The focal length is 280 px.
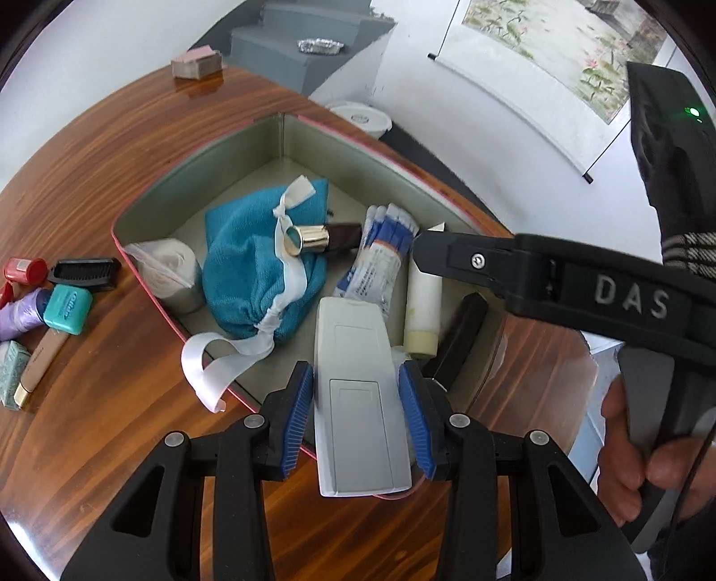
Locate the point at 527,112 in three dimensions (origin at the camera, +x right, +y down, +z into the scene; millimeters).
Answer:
(619, -658, 661)

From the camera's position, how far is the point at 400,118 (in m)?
1.125

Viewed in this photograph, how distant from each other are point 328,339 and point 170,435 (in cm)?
8.5

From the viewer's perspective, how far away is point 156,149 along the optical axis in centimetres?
22.9

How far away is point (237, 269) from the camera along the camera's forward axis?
15.3cm

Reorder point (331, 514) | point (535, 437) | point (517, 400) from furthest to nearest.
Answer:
1. point (517, 400)
2. point (331, 514)
3. point (535, 437)

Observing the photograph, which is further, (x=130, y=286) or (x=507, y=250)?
(x=130, y=286)

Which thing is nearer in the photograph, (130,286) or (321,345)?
(321,345)

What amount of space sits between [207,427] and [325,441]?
0.100 metres

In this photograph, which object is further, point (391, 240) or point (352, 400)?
point (391, 240)

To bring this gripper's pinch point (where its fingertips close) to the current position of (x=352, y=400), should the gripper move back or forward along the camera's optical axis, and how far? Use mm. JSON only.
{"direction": "back", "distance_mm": 20}

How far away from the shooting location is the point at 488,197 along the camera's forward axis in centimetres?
103.6

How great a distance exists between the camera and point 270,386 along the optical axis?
6.41 inches

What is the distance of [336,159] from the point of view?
214 millimetres

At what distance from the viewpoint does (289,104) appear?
0.970 feet

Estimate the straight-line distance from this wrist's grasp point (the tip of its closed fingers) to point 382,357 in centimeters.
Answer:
1.5

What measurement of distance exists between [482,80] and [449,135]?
32.3 cm

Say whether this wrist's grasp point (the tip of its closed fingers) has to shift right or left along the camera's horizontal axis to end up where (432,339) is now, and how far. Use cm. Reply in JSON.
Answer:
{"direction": "right", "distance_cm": 5.1}

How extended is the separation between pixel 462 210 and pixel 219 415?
21.9 centimetres

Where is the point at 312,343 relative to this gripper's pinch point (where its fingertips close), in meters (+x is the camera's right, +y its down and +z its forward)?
(-0.027, -0.005, 0.049)

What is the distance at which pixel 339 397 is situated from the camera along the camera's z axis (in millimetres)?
111

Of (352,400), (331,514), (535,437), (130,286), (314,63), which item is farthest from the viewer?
(314,63)

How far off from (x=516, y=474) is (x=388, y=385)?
0.227ft

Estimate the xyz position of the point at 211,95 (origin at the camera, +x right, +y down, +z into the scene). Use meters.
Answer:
(-0.216, -0.308, 0.290)

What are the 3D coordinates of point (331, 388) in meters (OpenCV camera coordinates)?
(-0.009, 0.039, 0.113)

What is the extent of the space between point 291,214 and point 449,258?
0.117 metres

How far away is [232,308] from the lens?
0.145 metres
